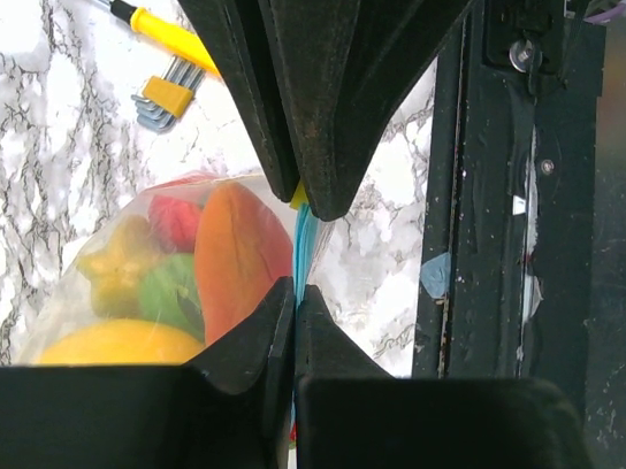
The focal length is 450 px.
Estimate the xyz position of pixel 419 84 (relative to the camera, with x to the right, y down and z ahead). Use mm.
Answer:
(89, -125, 376)

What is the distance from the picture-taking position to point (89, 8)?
1.132 ft

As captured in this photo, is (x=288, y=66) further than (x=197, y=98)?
No

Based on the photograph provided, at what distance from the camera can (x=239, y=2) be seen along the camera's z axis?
0.073 m

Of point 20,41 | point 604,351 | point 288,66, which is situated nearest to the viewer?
point 288,66

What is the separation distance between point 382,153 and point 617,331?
0.257m

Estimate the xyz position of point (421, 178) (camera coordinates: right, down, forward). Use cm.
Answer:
(9.0, -4.6, 37.2)

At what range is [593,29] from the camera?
0.402m

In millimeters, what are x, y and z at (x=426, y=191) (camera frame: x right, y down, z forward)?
(97, -37, 384)

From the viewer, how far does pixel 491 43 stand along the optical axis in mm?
384

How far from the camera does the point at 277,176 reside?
0.111 metres

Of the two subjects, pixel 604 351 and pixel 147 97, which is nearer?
pixel 147 97

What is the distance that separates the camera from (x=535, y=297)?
0.377 meters

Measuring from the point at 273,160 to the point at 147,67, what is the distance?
29.2cm

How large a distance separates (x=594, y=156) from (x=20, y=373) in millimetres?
457

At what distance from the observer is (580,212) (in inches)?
15.28

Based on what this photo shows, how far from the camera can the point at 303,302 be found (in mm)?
121

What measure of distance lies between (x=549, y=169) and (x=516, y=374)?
0.177m

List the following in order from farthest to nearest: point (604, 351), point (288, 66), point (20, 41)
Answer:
1. point (604, 351)
2. point (20, 41)
3. point (288, 66)

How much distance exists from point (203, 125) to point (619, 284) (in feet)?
1.240

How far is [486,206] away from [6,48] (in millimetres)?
395

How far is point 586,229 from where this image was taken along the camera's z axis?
38.8cm
